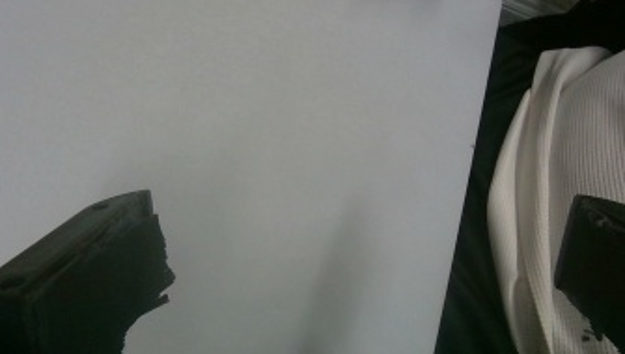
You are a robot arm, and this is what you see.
Checking: how far is the white shirt at pixel (616, 136) from my camera right now in cm? Leave out the unit.
22.1
camera to the spot at pixel (178, 310) distance pls
[cm] Leave out the unit.
17.6
From the camera, how far is the spot at pixel (290, 131) in cm? Leave out the unit.
22.2
From the camera, how far is the spot at pixel (194, 8) in cm? Leave out the unit.
25.2
53 cm — is the spot at pixel (308, 123) closer than that to the camera? Yes or no?
yes
